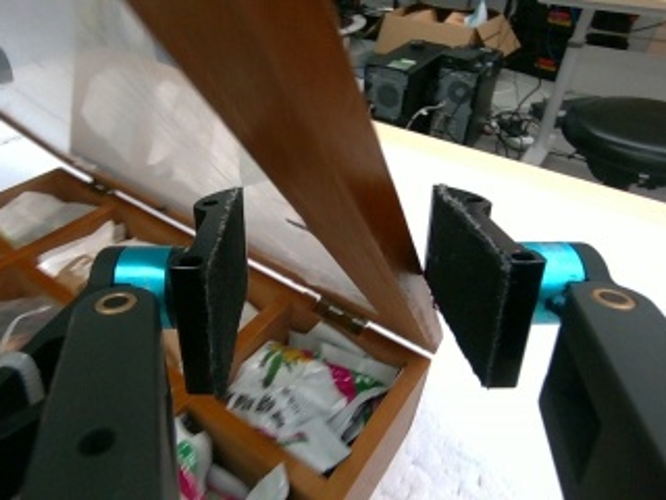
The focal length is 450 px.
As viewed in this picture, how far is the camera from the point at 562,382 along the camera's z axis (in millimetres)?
77

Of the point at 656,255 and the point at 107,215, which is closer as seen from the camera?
the point at 107,215

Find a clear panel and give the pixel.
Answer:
(119, 115)

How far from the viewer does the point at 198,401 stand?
15.8 cm

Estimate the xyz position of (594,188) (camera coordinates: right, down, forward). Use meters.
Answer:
(0.230, -0.054, 0.414)

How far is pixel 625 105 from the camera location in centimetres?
105.7

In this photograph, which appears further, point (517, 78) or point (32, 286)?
point (517, 78)

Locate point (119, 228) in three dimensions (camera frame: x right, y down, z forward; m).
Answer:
(-0.122, -0.012, 0.248)

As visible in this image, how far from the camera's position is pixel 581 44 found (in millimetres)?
1469

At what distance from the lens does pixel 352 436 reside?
154mm

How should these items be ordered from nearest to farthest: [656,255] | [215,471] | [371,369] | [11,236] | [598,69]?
[215,471] < [371,369] < [11,236] < [656,255] < [598,69]

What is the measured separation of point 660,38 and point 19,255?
2.441 metres

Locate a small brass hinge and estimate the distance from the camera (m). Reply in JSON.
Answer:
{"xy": [340, 315], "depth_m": 0.195}

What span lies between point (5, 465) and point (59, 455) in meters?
0.020

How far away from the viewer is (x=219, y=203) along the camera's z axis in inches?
3.87

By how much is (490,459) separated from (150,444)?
19.1 centimetres

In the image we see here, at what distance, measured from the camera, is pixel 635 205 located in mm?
395

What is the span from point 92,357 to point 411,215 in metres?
0.305

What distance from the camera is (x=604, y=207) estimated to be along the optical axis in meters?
0.380
